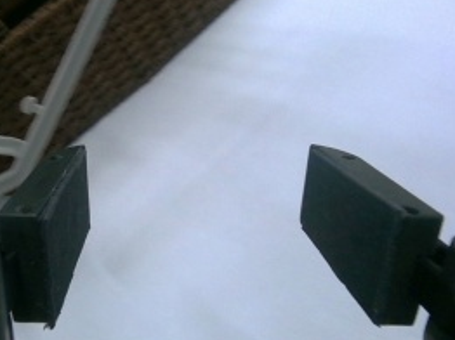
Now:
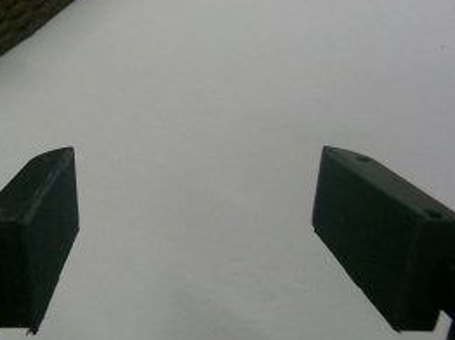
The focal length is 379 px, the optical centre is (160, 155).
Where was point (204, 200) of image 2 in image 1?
hidden
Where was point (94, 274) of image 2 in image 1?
[240, 333]
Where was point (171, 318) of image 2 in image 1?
out of view
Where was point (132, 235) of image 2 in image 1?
[278, 292]
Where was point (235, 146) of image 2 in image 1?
hidden
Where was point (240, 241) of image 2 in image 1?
hidden
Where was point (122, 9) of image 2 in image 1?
[237, 51]
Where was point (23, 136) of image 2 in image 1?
[150, 181]
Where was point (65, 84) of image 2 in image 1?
[187, 128]
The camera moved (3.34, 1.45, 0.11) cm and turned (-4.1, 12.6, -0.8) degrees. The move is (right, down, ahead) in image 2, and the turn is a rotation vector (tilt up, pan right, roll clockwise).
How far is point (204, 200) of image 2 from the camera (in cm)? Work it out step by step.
In image 1: hidden, so can't triangulate
Depth by eye ~ 22.5 cm
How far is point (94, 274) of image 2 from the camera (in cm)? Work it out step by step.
In image 1: (240, 333)
Lens distortion: small
Without the rotation = (240, 333) rotated by (4.1, -12.6, 0.8) degrees = (152, 298)
Disparity in x = 152 - 94 = 58 px
Pixels from centre = 152 - 160 = -8 px
Depth = (focal length * move right - pixels from centre * move ahead) / disparity = (379 * 3.34 - (-8) * 0.11) / 58 = (1265.86 - (-0.88)) / 58 = 1266.74 / 58 = 21.8 cm
